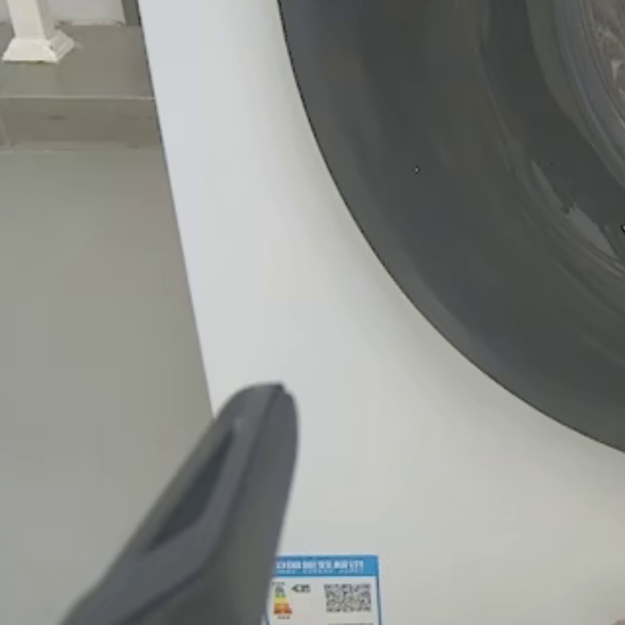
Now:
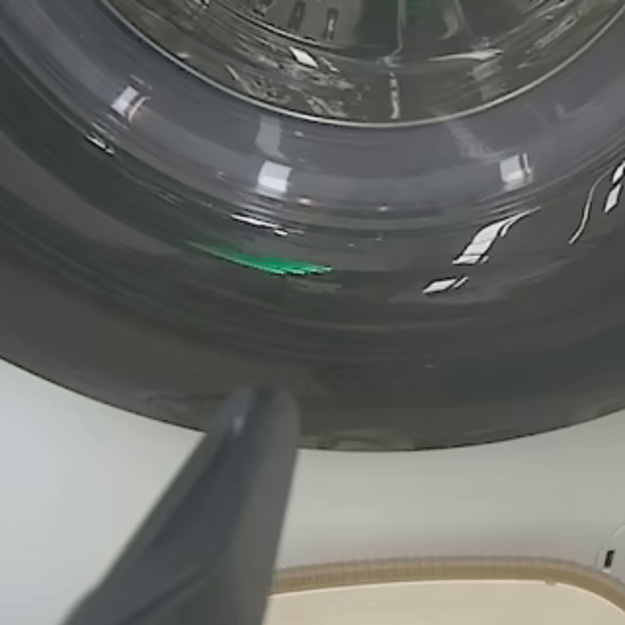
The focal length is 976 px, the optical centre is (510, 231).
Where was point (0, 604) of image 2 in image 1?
out of view
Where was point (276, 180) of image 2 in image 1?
out of view
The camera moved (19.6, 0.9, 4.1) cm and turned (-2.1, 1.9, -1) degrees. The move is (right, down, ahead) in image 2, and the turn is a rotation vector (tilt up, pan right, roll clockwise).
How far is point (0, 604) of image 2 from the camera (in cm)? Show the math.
In image 1: out of view, so can't triangulate
Depth ≈ 51.5 cm
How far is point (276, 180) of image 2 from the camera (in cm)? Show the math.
In image 1: out of view, so can't triangulate
Depth ≈ 41.1 cm
